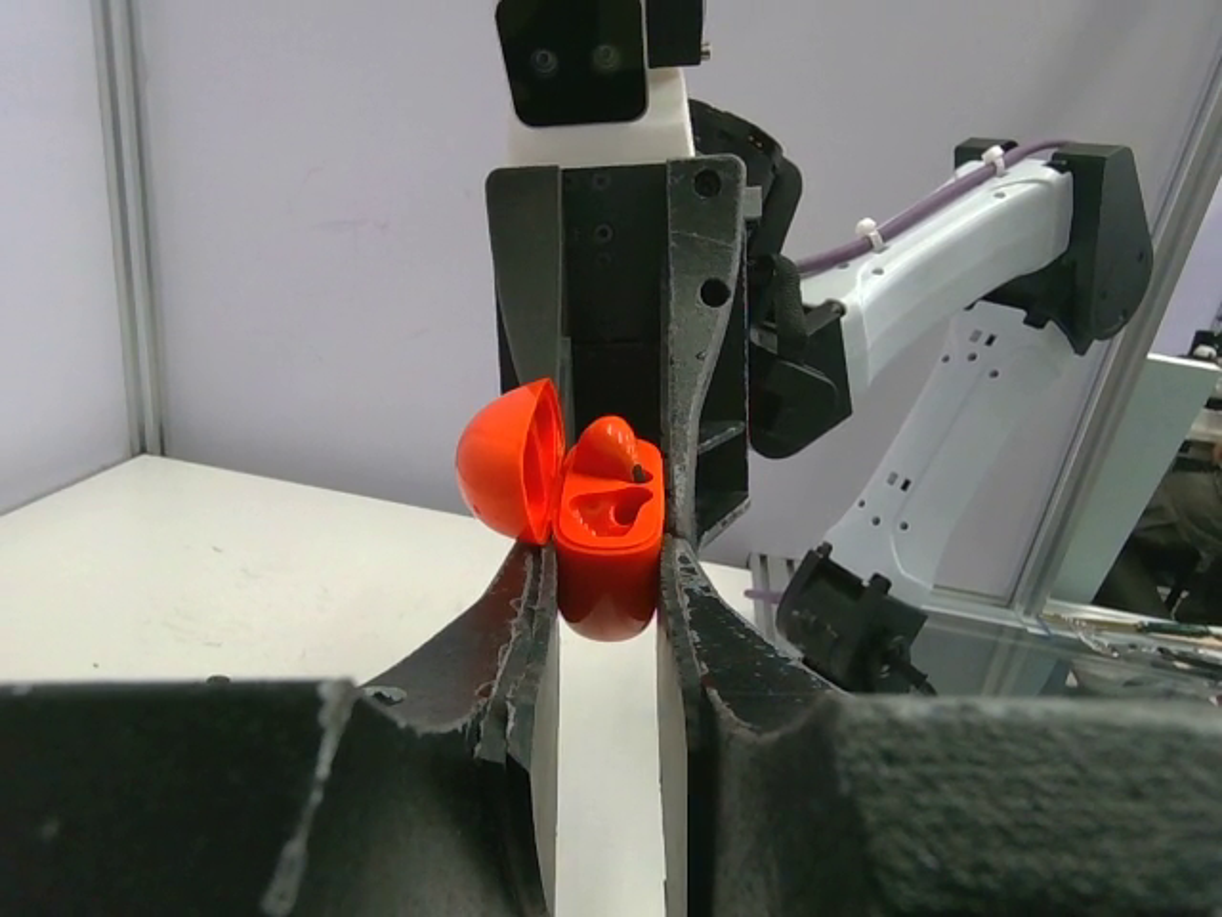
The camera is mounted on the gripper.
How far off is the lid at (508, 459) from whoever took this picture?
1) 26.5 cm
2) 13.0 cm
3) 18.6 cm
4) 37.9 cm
2) 13.0 cm
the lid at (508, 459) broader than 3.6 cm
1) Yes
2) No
2) No
